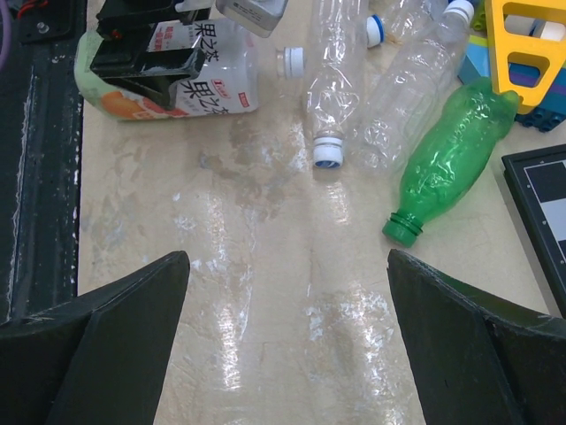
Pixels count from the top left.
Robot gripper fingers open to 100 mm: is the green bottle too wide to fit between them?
No

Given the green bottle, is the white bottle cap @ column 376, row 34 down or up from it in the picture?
Up

